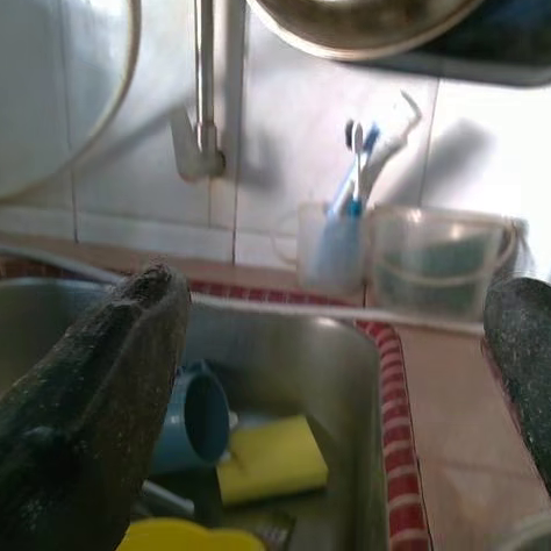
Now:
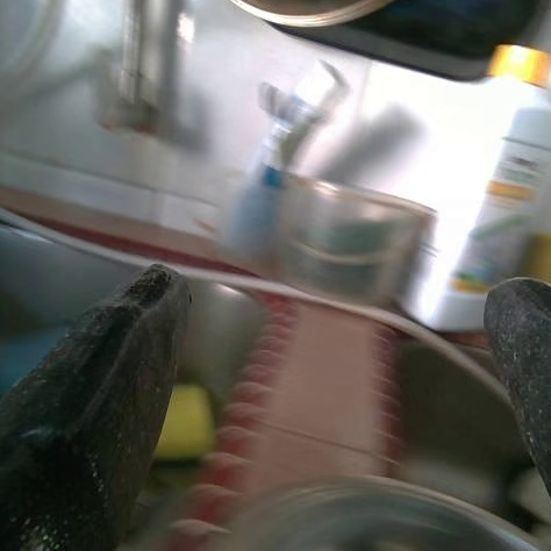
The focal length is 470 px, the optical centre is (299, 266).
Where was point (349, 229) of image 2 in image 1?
[443, 251]
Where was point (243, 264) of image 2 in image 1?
[332, 294]
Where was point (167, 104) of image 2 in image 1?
[236, 147]
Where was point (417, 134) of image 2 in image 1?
[488, 145]
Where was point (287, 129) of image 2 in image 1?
[365, 161]
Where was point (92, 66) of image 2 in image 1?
[163, 122]
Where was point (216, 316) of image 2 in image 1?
[314, 349]
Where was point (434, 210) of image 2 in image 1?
[523, 221]
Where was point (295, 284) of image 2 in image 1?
[392, 310]
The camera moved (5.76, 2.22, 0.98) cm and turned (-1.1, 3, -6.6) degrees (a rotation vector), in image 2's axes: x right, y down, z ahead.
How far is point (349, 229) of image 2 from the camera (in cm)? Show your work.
Same point in image 1: (443, 251)
Lens distortion: small
Corrected for the turn = (443, 251) rotated by (1.1, -3, 6.6) degrees = (418, 257)
Shift in x = 418 - 349 = 69 px
Pixels from centre = 418 - 299 = 119 px
Depth = (focal length × move right - pixels from centre × move ahead) / shift = (470 × 5.76 - 119 × 0.98) / 69 = (2707.2 - 116.62) / 69 = 2590.58 / 69 = 37.5 cm
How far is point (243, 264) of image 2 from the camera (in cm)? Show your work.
Same point in image 1: (332, 294)
Lens distortion: small
Corrected for the turn = (332, 294) rotated by (1.1, -3, 6.6) degrees = (304, 287)
Shift in x = 304 - 243 = 61 px
Pixels from centre = 304 - 299 = 5 px
Depth = (focal length × move right - pixels from centre × move ahead) / shift = (470 × 5.76 - 5 × 0.98) / 61 = (2707.2 - 4.9) / 61 = 2702.3 / 61 = 44.3 cm
